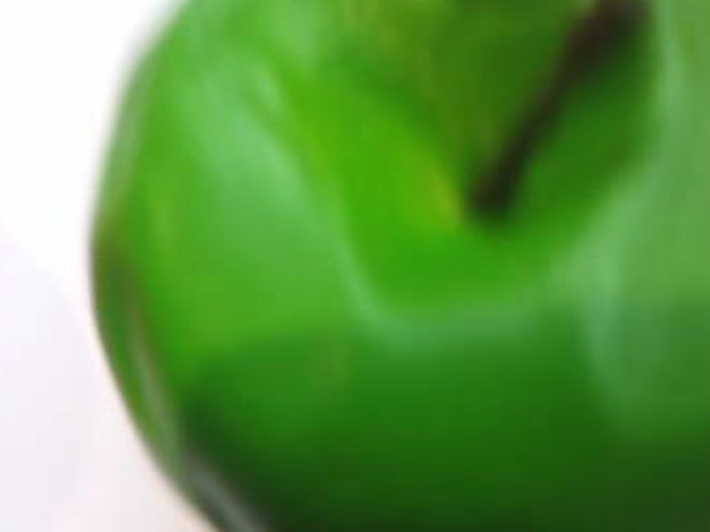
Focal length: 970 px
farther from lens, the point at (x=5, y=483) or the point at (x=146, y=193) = point at (x=5, y=483)
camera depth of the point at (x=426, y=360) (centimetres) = 7
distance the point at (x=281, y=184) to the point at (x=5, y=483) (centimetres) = 9
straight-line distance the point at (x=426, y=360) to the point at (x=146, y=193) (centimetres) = 3
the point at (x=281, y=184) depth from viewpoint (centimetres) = 8
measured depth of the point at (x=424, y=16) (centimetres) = 8
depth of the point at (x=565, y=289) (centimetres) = 7
